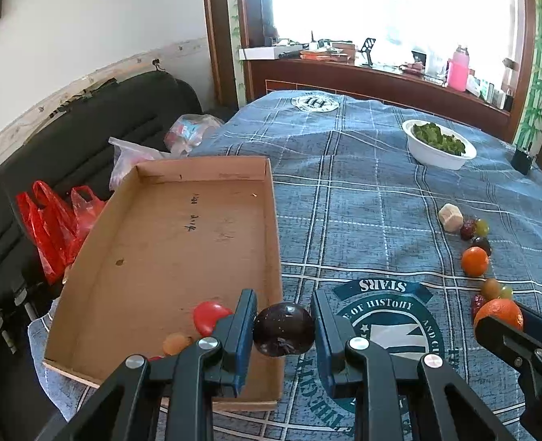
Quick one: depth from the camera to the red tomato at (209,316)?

17.5 cm

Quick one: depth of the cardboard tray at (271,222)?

25.6 cm

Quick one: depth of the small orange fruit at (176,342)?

15.8 cm

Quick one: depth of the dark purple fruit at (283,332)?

9.9 cm

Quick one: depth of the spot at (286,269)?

24.2 cm

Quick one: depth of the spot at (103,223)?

24.7 cm

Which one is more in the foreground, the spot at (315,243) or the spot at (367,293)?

the spot at (367,293)

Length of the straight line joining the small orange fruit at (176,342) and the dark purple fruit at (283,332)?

10.5 cm

